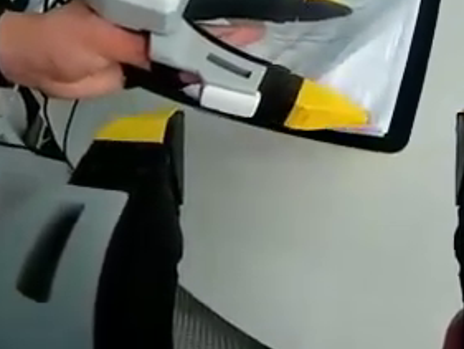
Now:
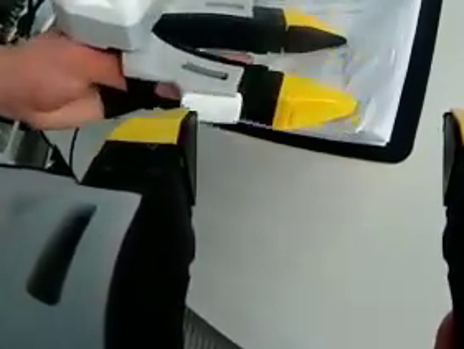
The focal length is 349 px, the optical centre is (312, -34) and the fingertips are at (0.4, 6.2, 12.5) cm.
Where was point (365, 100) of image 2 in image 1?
[364, 93]
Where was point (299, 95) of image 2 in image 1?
[315, 103]
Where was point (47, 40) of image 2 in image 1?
[71, 15]
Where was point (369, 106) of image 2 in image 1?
[368, 99]
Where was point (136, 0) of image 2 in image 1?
out of view
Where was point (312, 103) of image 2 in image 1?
[326, 111]
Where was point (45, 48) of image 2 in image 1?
[68, 23]
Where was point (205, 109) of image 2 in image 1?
[222, 103]
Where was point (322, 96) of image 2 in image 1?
[335, 105]
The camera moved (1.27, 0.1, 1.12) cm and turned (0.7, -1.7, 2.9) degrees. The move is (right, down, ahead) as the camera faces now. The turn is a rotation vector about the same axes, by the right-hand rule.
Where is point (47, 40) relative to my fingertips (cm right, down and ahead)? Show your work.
Same point in image 1: (71, 15)
Lens distortion: too large to triangulate
Depth by eye ≈ 17.0 cm
Right of the camera ≈ -16.7 cm
Down from the camera ≈ 4.7 cm
From the fingertips = (right, down, depth) - fingertips = (-16.7, 4.7, 17.0) - (0.4, 6.2, 12.5) = (-17.1, -1.5, 4.5) cm
Between the fingers? no
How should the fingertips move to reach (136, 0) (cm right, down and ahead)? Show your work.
Same point in image 1: out of view, so can't triangulate
Depth by eye ≈ 16.1 cm
Right of the camera ≈ -8.9 cm
Down from the camera ≈ 1.8 cm
From the fingertips = (right, down, depth) - fingertips = (-8.9, 1.8, 16.1) - (0.4, 6.2, 12.5) = (-9.3, -4.4, 3.6) cm
Between the fingers? no
